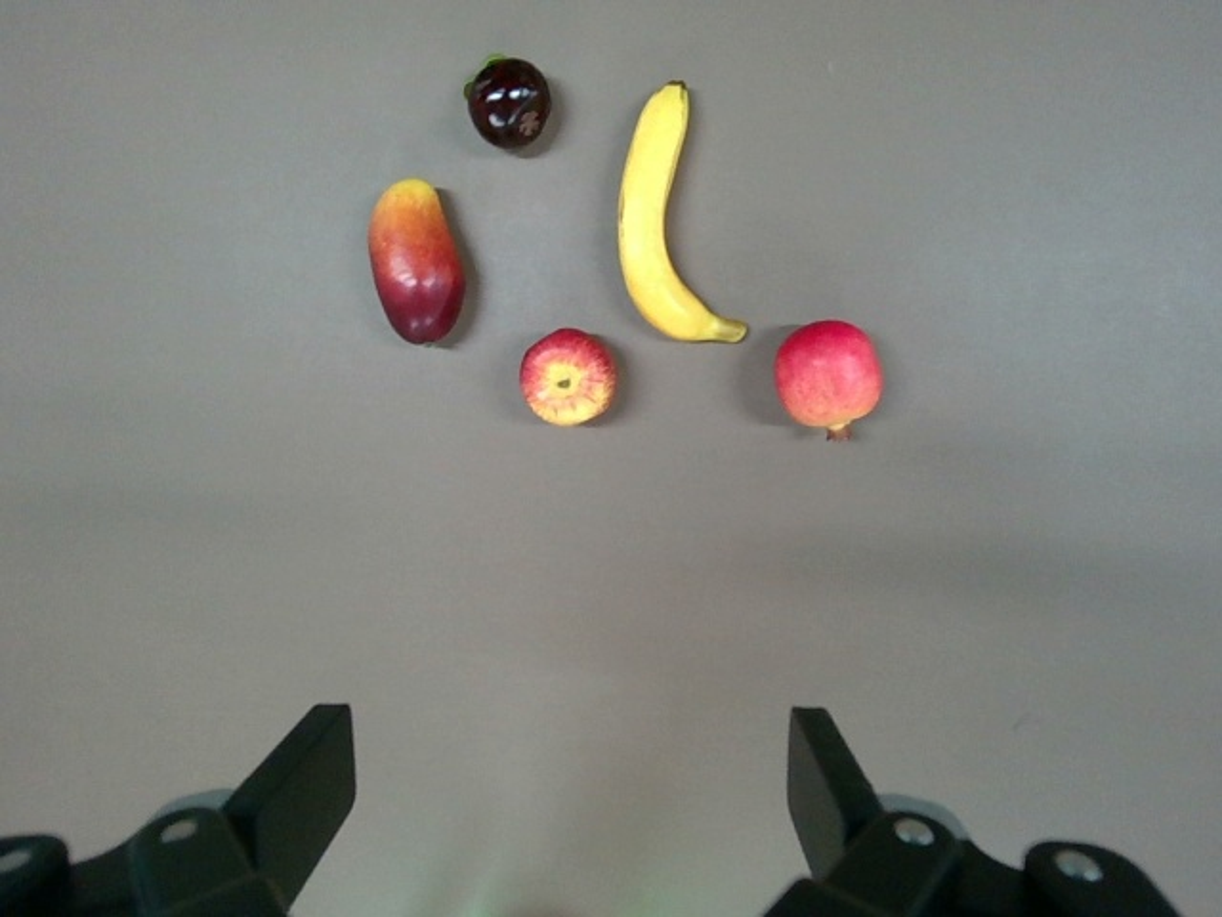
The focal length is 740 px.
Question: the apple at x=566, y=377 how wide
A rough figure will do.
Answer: roughly 7 cm

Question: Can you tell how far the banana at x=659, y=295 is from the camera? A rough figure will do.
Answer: roughly 54 cm

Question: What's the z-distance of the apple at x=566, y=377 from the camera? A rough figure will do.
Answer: roughly 54 cm

